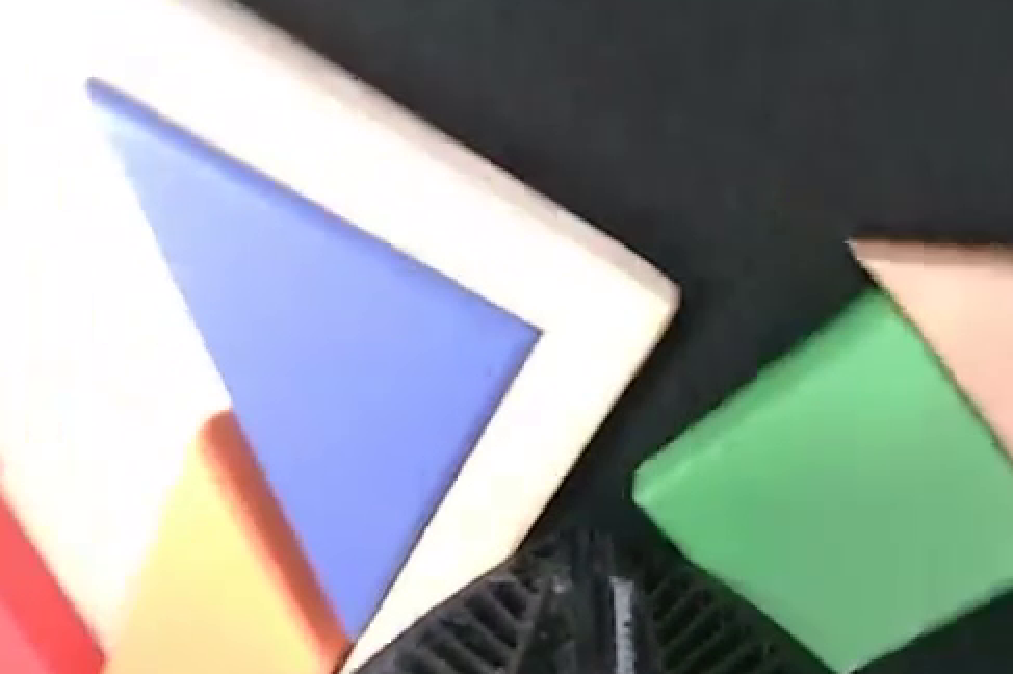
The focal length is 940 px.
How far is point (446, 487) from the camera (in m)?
0.116
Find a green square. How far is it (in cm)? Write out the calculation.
Position in the image: (845, 494)
Edge pixels: (751, 383), (937, 626)
Size in pixels = √((937 - 751)² + (626 - 383)²) = 306 px
True size ≈ 3.9 cm
Depth = focal length · true size / size in pixels = 940 · 3.9 / 306 = 12.0 cm
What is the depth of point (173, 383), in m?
0.113
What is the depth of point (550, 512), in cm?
12.2
